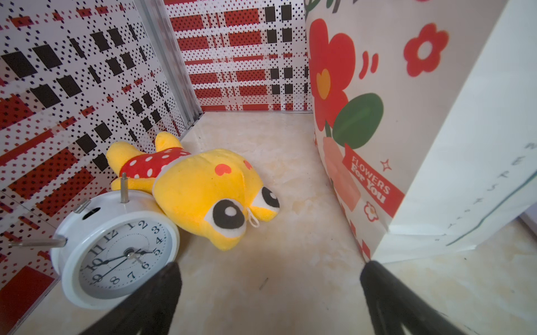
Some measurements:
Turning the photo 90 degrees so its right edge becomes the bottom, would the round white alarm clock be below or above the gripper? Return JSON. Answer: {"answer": "above"}
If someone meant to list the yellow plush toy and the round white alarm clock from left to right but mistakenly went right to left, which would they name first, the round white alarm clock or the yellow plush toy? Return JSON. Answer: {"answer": "the yellow plush toy"}
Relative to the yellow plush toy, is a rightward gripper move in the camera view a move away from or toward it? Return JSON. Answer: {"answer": "away from"}
